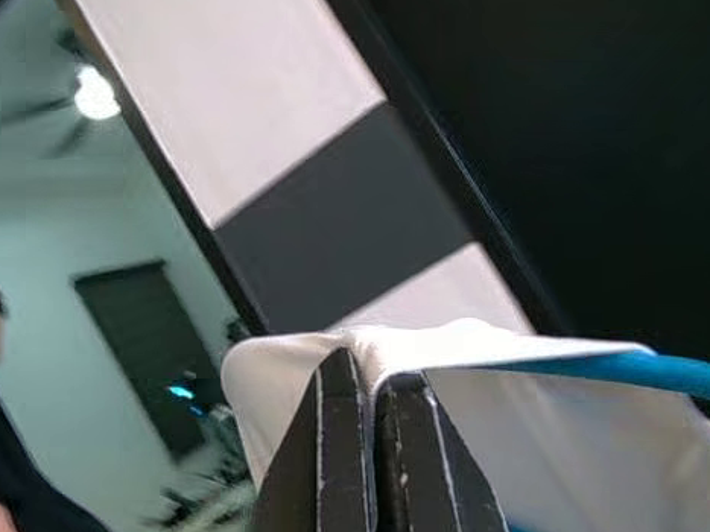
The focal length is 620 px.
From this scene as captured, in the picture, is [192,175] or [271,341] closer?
[271,341]

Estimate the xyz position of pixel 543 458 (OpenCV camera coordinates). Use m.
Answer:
(0.035, 0.036, 0.118)

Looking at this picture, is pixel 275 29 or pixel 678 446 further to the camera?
pixel 275 29

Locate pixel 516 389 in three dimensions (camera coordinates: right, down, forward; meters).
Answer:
(0.029, 0.022, 0.112)

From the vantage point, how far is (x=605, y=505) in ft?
0.400

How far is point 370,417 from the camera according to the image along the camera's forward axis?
3.35 inches

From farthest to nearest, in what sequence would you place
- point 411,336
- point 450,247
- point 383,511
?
1. point 450,247
2. point 411,336
3. point 383,511

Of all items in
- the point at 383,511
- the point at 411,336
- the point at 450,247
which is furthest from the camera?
the point at 450,247

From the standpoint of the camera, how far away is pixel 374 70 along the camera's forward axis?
0.856 m

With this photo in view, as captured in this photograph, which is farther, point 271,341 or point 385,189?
point 385,189

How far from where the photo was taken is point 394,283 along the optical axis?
2.867 ft

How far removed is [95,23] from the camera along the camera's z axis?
3.396ft

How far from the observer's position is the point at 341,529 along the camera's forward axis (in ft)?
0.216

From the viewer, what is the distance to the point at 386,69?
848mm

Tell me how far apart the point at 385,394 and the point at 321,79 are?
849 mm

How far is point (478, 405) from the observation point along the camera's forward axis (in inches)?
4.53

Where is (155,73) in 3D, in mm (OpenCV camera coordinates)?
(-327, -315, 999)

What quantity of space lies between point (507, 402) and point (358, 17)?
32.65 inches

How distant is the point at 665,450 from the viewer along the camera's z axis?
0.122 metres

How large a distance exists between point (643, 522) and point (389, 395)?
0.072 metres

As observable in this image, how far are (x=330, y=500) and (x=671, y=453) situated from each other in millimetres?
84

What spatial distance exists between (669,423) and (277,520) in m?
0.085

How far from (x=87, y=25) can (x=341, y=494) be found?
1161 mm
